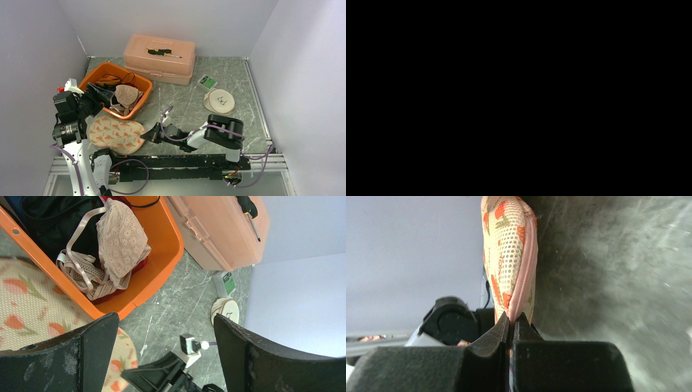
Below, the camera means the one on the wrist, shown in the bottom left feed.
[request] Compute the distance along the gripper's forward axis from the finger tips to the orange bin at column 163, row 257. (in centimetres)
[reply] 27 centimeters forward.
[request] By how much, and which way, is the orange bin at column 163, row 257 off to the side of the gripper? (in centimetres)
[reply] 2 centimeters left.
